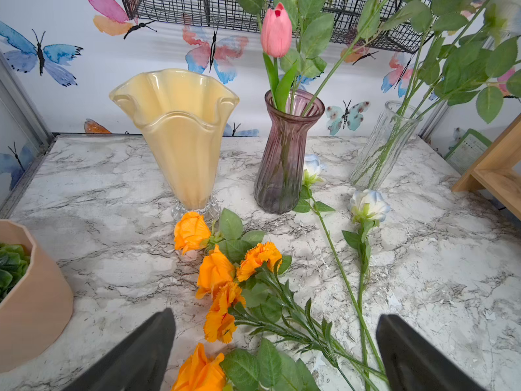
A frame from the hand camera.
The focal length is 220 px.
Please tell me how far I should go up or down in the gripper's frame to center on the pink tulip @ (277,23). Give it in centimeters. The gripper's vertical error to the pink tulip @ (277,23), expressed in its own frame, is 14 centimeters up.
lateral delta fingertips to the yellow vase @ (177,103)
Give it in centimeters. Should be 15 centimeters to the left.
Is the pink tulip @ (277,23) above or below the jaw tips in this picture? The pink tulip @ (277,23) appears above the jaw tips in the picture.
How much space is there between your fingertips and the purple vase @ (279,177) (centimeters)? Estimated at 33 centimeters.
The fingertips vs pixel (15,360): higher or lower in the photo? The fingertips are higher in the photo.
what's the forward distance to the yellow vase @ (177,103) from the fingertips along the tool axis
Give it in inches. About 12 inches along the axis.
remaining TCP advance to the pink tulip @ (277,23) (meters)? The pink tulip @ (277,23) is 0.25 meters ahead.
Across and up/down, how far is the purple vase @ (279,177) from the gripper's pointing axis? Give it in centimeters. Move the gripper 1 centimeter to the right and 6 centimeters down.
